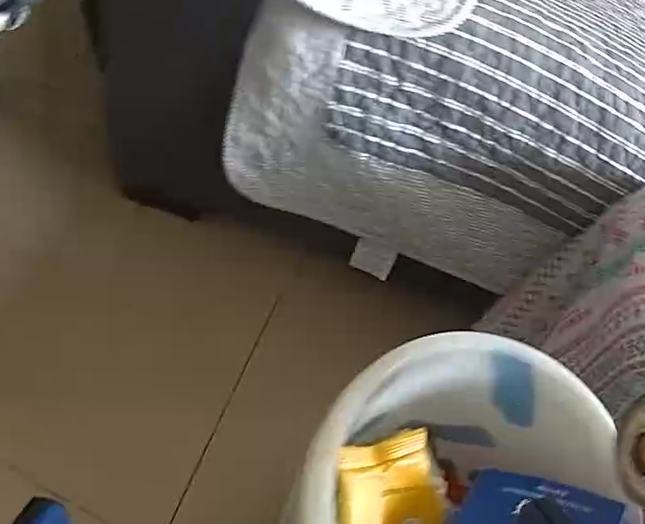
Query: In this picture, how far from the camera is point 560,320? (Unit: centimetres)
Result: It's about 42.4 cm away.
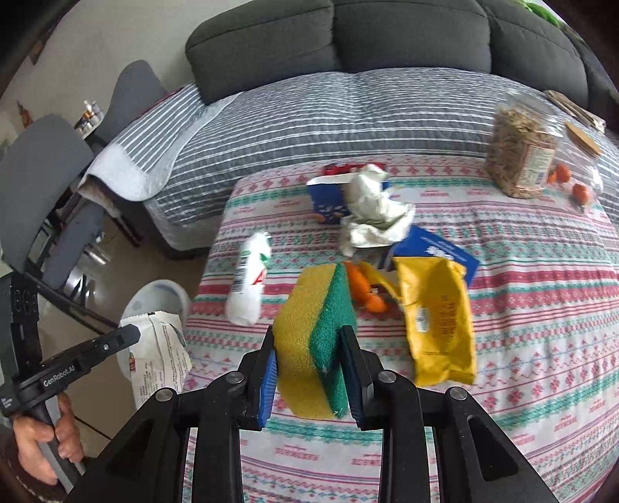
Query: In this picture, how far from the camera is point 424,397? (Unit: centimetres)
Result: It's about 6.8 cm away.
